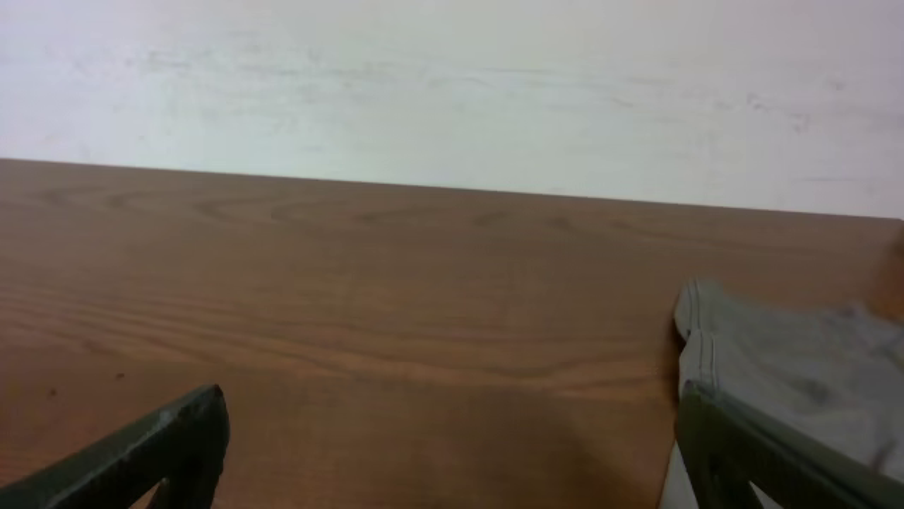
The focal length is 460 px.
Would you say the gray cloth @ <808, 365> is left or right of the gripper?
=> Right.
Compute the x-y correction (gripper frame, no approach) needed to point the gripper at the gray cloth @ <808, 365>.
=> 0.274 m to the right, 0.151 m down.
